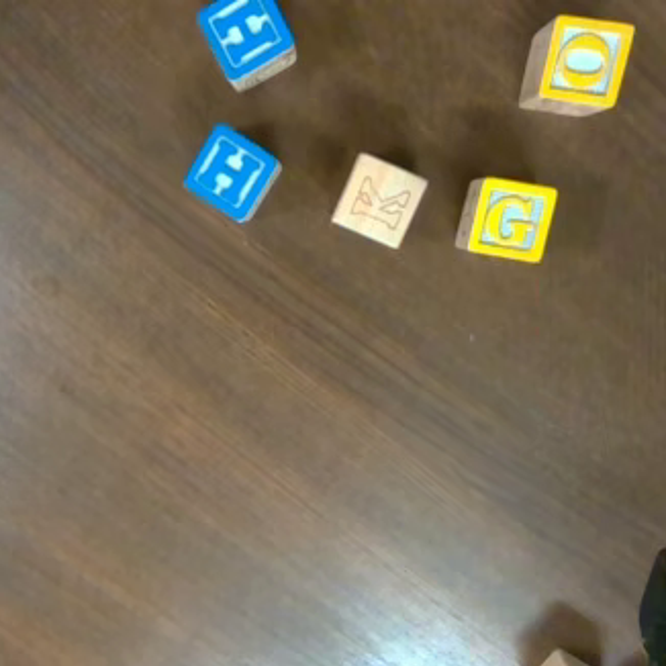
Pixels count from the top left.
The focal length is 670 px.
How far must the jaws travel forward to reach the level of the blue-faced cube located at [235, 170]?
Options: 11.6 centimetres | 6.3 centimetres | 21.4 centimetres
21.4 centimetres
How much distance separates the camera from the wooden cube located at [385, 191]?
Options: 27.3 centimetres | 18.6 centimetres
27.3 centimetres
Is the gripper to the left of the blue-faced cube located at [235, 170] in the image?
Options: No | Yes
No
To line the hand up with the wooden cube located at [385, 191], how far left or right, and how far up or down?
Options: right 4.6 centimetres, then up 1.8 centimetres | left 4.6 centimetres, then up 1.8 centimetres
right 4.6 centimetres, then up 1.8 centimetres
